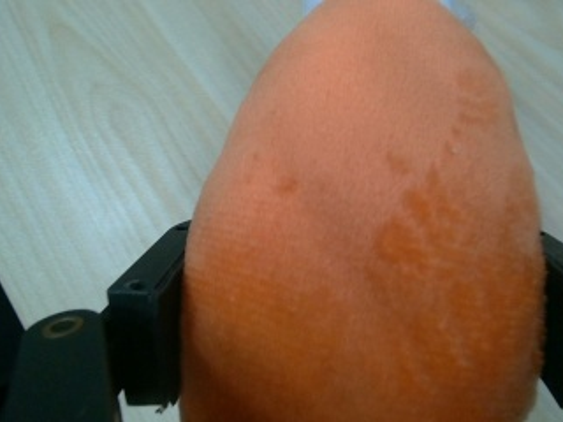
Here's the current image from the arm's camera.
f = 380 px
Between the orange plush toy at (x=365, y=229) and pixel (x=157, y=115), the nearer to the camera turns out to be the orange plush toy at (x=365, y=229).
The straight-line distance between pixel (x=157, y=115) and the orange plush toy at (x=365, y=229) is 13.2cm.
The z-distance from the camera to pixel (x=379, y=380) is 5.7cm.
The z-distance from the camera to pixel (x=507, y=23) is 15.2cm.
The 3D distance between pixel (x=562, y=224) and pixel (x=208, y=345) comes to 13.6cm.
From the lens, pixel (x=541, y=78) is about 14.6cm away.
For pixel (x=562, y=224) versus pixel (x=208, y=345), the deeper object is pixel (x=562, y=224).
